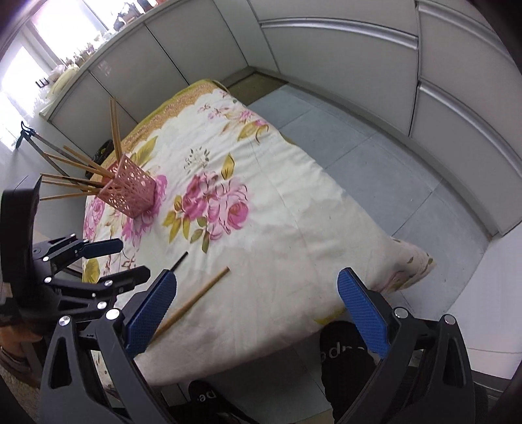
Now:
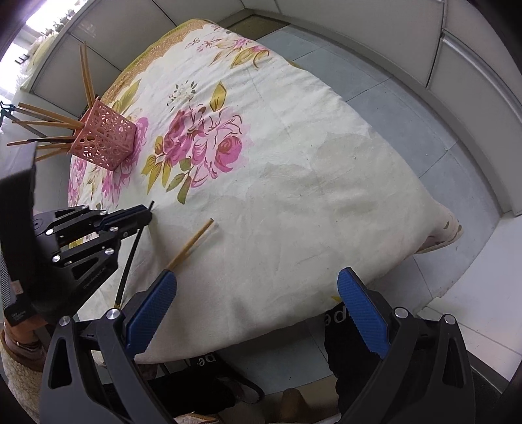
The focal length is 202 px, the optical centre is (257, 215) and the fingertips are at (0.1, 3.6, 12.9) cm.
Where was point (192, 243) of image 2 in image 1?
[210, 282]
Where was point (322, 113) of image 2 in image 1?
[307, 183]
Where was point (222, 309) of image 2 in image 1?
[230, 332]
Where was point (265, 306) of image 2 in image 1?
[265, 327]
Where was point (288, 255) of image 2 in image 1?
[282, 289]
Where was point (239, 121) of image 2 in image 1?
[245, 190]
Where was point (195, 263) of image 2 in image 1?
[212, 297]
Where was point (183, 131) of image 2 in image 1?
[199, 194]
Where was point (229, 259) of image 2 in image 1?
[238, 293]
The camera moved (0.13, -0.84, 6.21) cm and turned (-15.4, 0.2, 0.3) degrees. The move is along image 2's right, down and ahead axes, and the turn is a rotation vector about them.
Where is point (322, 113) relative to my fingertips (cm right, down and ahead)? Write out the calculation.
In image 1: (307, 183)
Lens distortion: too large to triangulate
Estimated depth ≈ 15.9 cm
Right of the camera ≈ 5.8 cm
Down from the camera ≈ -9.2 cm
From the fingertips = (right, down, depth) − fingertips = (5.8, -9.2, 15.9) − (0.1, 3.6, 12.9) = (5.7, -12.8, 3.0) cm
Between the fingers? no
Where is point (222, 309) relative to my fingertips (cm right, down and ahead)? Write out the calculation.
In image 1: (230, 332)
Lens distortion: too large to triangulate
Estimated depth ≈ 15.8 cm
Right of the camera ≈ -3.1 cm
Down from the camera ≈ 8.1 cm
From the fingertips = (right, down, depth) − fingertips = (-3.1, 8.1, 15.8) − (0.1, 3.6, 12.9) = (-3.2, 4.5, 2.9) cm
Between the fingers? no
